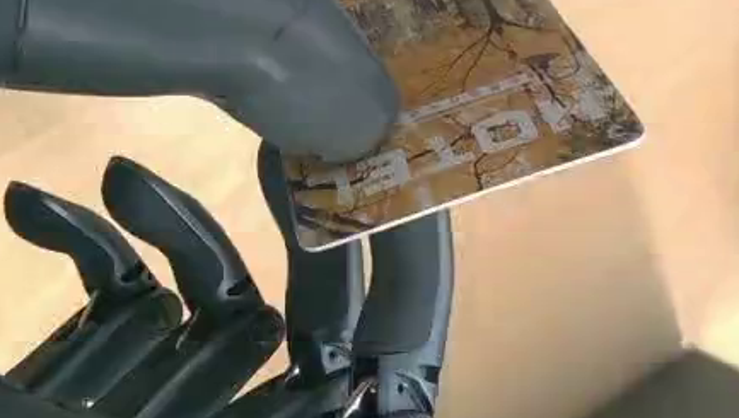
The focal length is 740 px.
Q1. Say how much deeper point x=576, y=2 sits than point x=401, y=336. I need it in cm.
A1. 19.3 cm

Q2. does point x=139, y=147 exceed 40 cm in distance from the camera
Write 1 for yes and 0 for no.
A2. 0

Q3. Point x=256, y=232 is how far from point x=401, y=336 (cm)?
A3. 17.2 cm

Q4. I need the actual distance from point x=576, y=2 to point x=139, y=147, not the on-screen one. I need it in cm.
A4. 18.9 cm

Q5. please estimate depth for point x=256, y=232
I need it in cm.
A5. 29.0 cm

